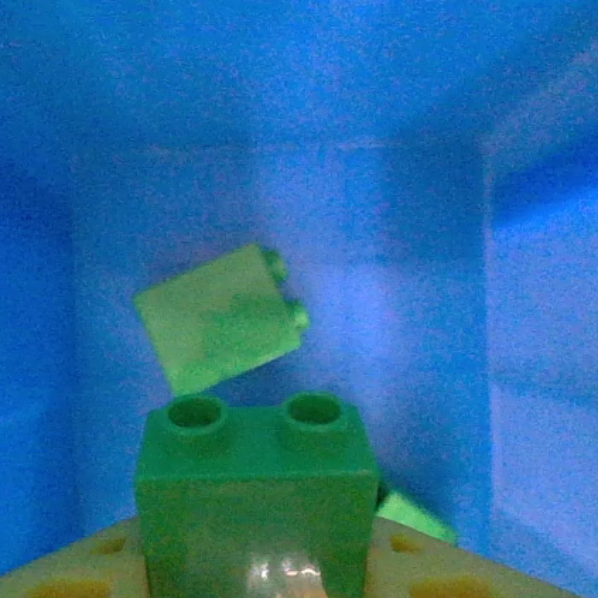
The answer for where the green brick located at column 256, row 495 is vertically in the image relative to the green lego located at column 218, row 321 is down.
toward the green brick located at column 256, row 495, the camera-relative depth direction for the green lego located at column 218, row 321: closer
